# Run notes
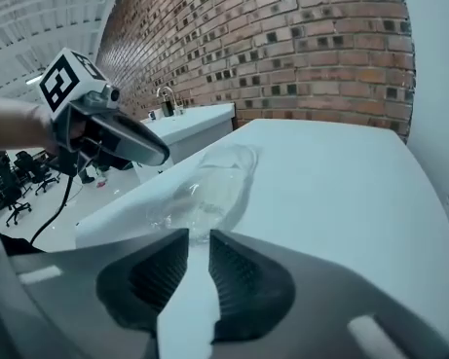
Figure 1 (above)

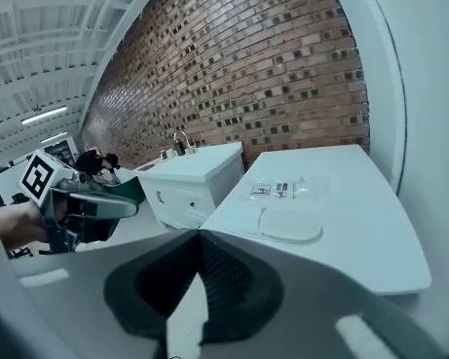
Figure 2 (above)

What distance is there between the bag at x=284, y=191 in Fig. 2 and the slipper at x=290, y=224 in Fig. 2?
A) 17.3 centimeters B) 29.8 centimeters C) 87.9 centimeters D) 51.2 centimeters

A

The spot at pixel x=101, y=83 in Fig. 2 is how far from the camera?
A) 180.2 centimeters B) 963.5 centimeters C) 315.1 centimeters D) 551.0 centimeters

A

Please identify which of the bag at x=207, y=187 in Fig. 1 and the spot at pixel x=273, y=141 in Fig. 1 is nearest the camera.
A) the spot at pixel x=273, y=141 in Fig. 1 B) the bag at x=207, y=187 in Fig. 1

B

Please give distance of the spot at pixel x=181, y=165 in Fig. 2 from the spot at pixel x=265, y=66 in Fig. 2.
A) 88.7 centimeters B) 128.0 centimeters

A

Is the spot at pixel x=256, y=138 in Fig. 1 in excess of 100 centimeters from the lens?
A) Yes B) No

B

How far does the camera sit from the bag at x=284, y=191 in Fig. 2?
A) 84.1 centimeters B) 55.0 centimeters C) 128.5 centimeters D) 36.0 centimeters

B

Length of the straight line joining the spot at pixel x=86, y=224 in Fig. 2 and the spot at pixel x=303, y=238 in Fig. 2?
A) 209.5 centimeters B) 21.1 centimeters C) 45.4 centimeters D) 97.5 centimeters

C

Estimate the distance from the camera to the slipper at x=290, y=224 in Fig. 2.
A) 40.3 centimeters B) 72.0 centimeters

A

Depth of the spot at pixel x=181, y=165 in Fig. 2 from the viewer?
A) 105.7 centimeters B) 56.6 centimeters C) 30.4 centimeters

A

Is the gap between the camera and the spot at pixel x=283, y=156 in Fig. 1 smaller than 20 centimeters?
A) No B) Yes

A

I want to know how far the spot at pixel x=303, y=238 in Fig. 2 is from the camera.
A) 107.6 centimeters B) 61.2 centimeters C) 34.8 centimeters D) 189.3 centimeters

C

